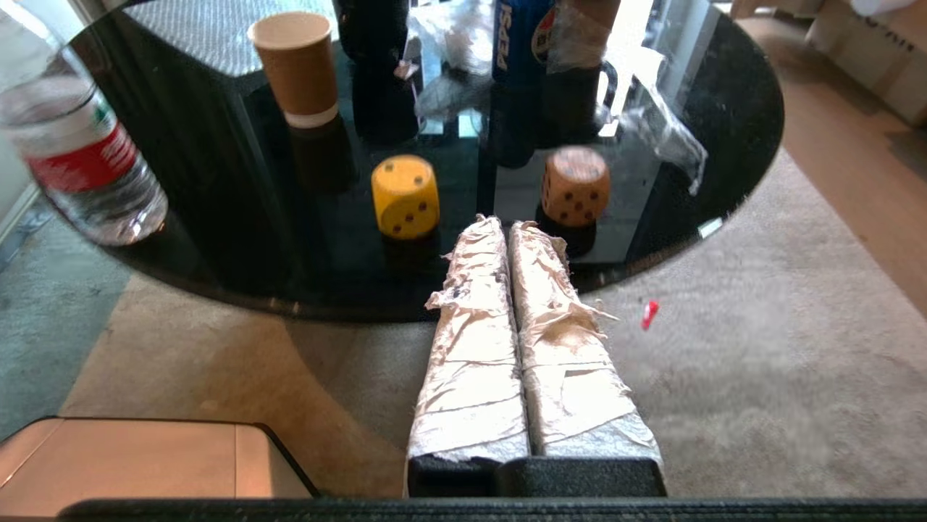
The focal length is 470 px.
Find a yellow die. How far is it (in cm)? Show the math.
Position in the image: (403, 183)
Opposite edges: (399, 155), (411, 238)
Size in the image = sqrt((411 - 399)^2 + (238 - 155)^2) = 84 px
Physical size ≈ 7.0 cm
Depth = focal length * physical size / size in the image = 470 * 7.0 / 84 = 39.2 cm
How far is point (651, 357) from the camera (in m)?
0.800
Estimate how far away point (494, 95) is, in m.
0.555
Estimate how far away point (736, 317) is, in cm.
85.7
